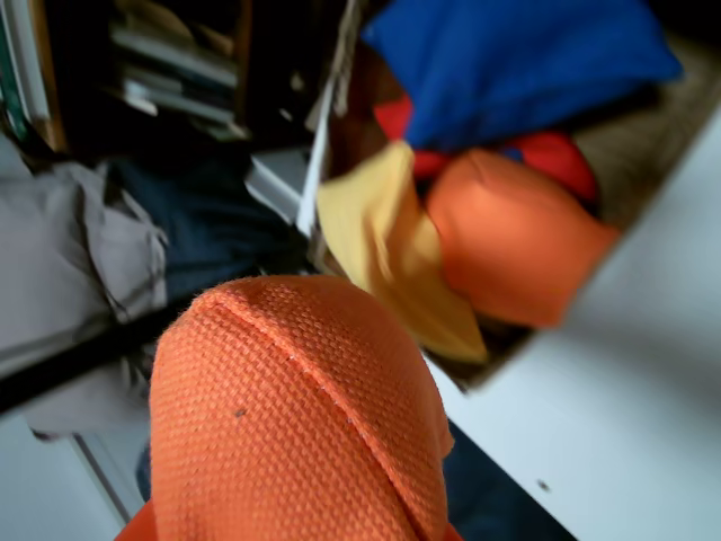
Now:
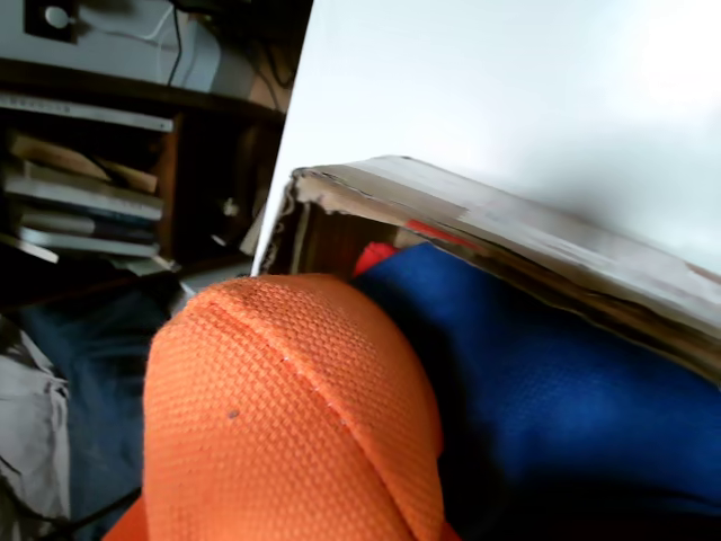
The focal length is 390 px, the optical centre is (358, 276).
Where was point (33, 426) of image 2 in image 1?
[138, 269]
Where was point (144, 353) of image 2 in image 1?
[227, 207]
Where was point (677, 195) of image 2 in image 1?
out of view
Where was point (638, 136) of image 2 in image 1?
out of view
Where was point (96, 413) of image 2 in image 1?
[190, 253]
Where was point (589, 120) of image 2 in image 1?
out of view
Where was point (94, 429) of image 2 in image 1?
[188, 269]
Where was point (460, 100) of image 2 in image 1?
out of view
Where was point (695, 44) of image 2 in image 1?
out of view
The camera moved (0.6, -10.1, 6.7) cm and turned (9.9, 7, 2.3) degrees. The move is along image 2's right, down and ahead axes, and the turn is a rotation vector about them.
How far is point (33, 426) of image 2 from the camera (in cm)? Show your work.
In image 1: (138, 269)
Lens distortion: small
Without the rotation = (138, 269) rotated by (-9.9, -7, -2.3) degrees = (67, 350)
Disparity in y = 350 - 426 = -76 px
Pixels from centre = 350 - 276 = 74 px
Depth = (focal length * move down - pixels from centre * move ahead) / disparity = (390 * (-10.1) - 74 * 6.7) / (-76) = (-3939 - 495.8) / (-76) = -4434.8 / (-76) = 58.4 cm
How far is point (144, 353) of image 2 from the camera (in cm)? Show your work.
In image 1: (227, 207)
Lens distortion: small
Without the rotation = (227, 207) rotated by (-9.9, -7, -2.3) degrees = (172, 280)
Disparity in y = 280 - 353 = -73 px
Pixels from centre = 280 - 276 = 4 px
Depth = (focal length * move down - pixels from centre * move ahead) / disparity = (390 * (-10.1) - 4 * 6.7) / (-73) = (-3939 - 26.8) / (-73) = -3965.8 / (-73) = 54.3 cm
